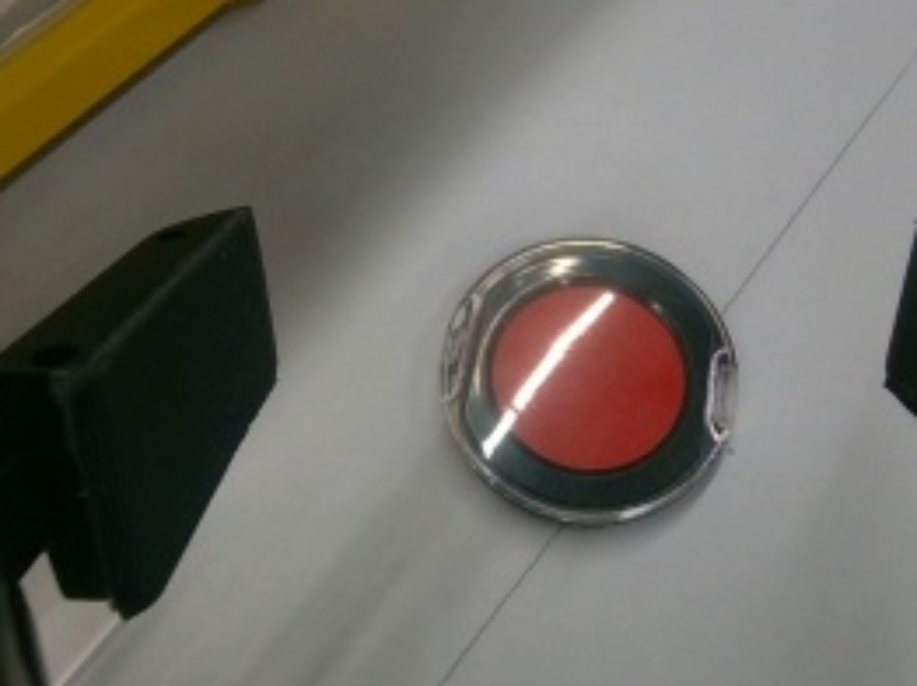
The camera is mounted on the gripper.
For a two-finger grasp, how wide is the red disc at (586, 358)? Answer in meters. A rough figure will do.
0.04 meters.
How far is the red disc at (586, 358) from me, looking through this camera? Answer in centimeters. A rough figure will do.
16 centimeters.
